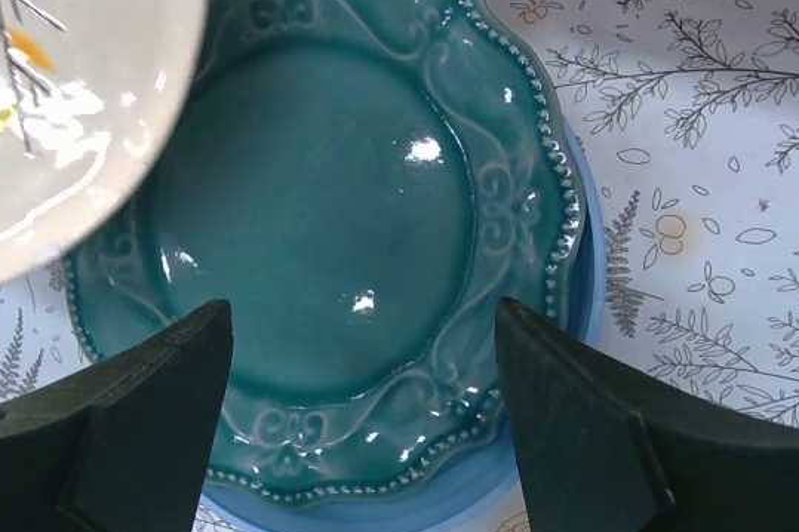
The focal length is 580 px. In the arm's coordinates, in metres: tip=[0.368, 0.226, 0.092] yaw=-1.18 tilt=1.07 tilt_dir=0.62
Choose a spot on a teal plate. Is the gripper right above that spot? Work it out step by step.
Teal plate: at (362, 180)
Spot straight below the gripper: (430, 318)
Error right in the picture: about -0.023 m
Error up in the picture: about 0.051 m
Picture right, in the arm's axes = (cos(yaw), sin(yaw)) = (cos(-1.18), sin(-1.18)) = (0.381, -0.925)
Picture up, in the arm's axes = (-sin(yaw), cos(yaw)) = (0.925, 0.381)
Move = error right * picture right + error up * picture up = -0.023 * (0.381, -0.925) + 0.051 * (0.925, 0.381) = (0.038, 0.041) m
New position = tip + move = (0.368, 0.226) + (0.038, 0.041) = (0.406, 0.267) m
Distance to move = sqrt(0.038^2 + 0.041^2) = 0.056 m
Lined up (within 0.02 m)? 0.056 >= 0.02, so no
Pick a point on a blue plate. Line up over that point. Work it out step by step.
Blue plate: at (481, 476)
Spot straight below the gripper: (430, 318)
Error right in the picture: about 0.018 m
Error up in the picture: about -0.050 m
Picture right, in the arm's axes = (cos(yaw), sin(yaw)) = (cos(-1.18), sin(-1.18)) = (0.381, -0.925)
Picture up, in the arm's axes = (-sin(yaw), cos(yaw)) = (0.925, 0.381)
Move = error right * picture right + error up * picture up = 0.018 * (0.381, -0.925) + (-0.050) * (0.925, 0.381) = (-0.039, -0.036) m
New position = tip + move = (0.368, 0.226) + (-0.039, -0.036) = (0.329, 0.190) m
Distance to move = sqrt((-0.039)^2 + (-0.036)^2) = 0.053 m
Lined up already (within 0.02 m)? 0.053 >= 0.02, so no
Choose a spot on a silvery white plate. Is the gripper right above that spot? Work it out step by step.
Silvery white plate: at (43, 80)
Spot straight below the gripper: (430, 318)
Error right in the picture: about -0.087 m
Error up in the picture: about 0.066 m
Picture right, in the arm's axes = (cos(yaw), sin(yaw)) = (cos(-1.18), sin(-1.18)) = (0.381, -0.925)
Picture up, in the arm's axes = (-sin(yaw), cos(yaw)) = (0.925, 0.381)
Move = error right * picture right + error up * picture up = -0.087 * (0.381, -0.925) + 0.066 * (0.925, 0.381) = (0.028, 0.106) m
New position = tip + move = (0.368, 0.226) + (0.028, 0.106) = (0.396, 0.332) m
Distance to move = sqrt(0.028^2 + 0.106^2) = 0.110 m
Lined up (within 0.02 m)? 0.110 >= 0.02, so no
